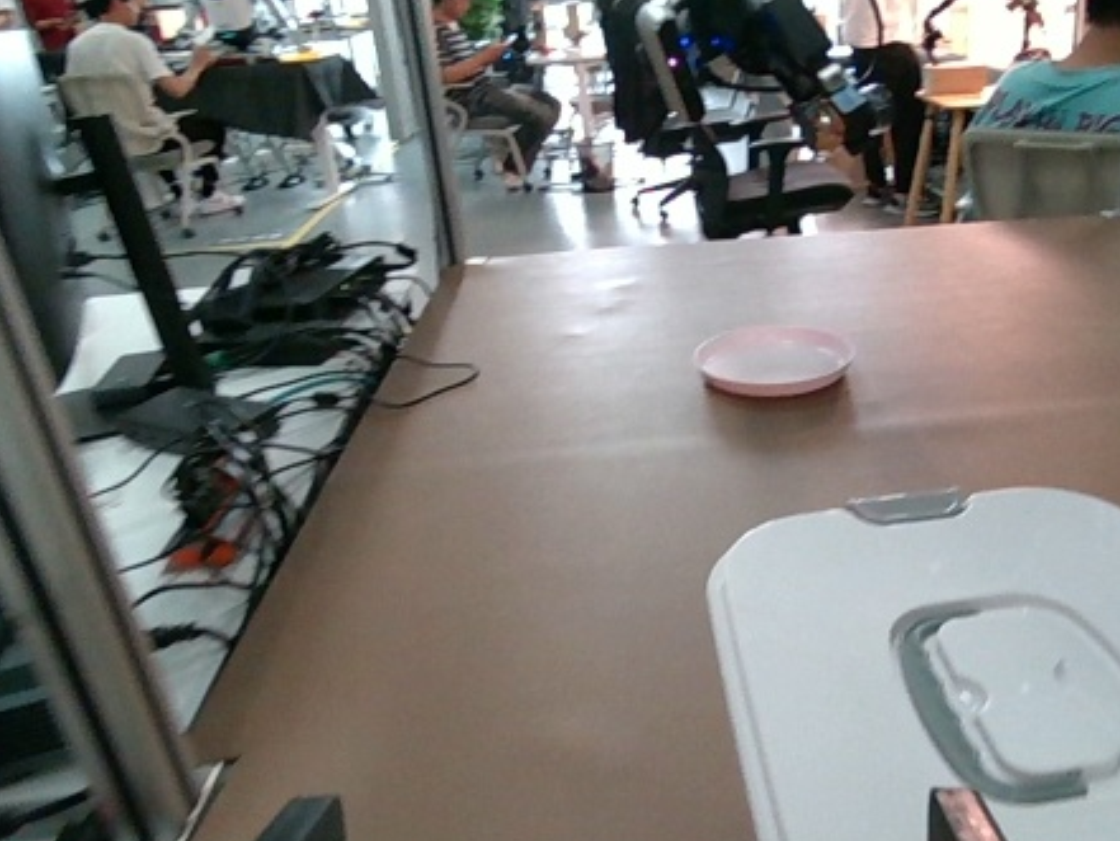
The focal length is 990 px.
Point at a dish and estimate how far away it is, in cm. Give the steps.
Pixel: (755, 362)
Opposite edges: (697, 362), (849, 362)
Size in pixels = 849 − 697 = 152 px
True size ≈ 17.9 cm
Depth = focal length × true size ÷ size in pixels = 990 × 17.9 ÷ 152 = 116.6 cm
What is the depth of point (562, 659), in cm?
69.1
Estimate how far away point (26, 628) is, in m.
0.461
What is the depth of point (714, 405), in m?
1.076
